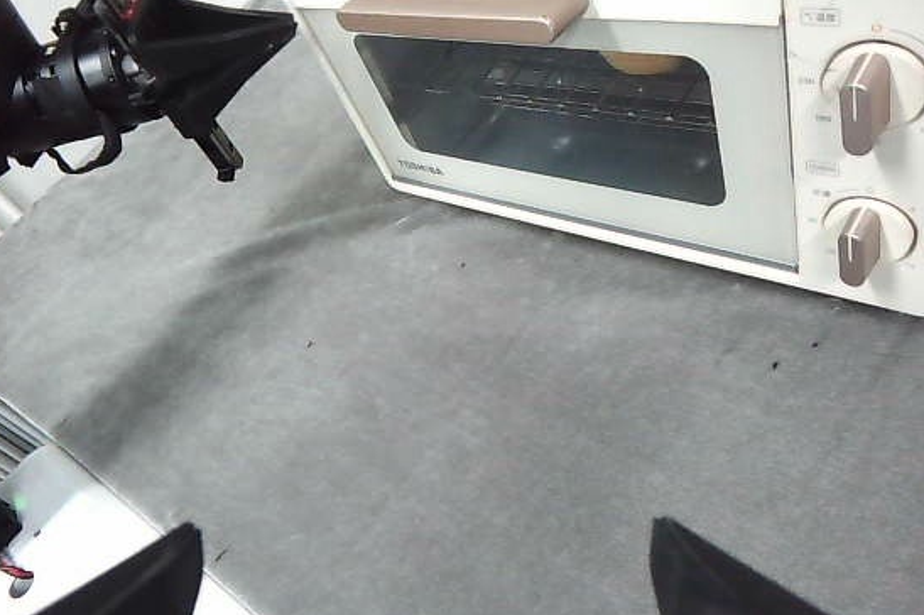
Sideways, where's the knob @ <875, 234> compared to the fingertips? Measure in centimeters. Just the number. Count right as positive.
+18.7
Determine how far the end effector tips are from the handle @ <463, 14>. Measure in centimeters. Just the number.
29.0
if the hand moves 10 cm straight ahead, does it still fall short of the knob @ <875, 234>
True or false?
true
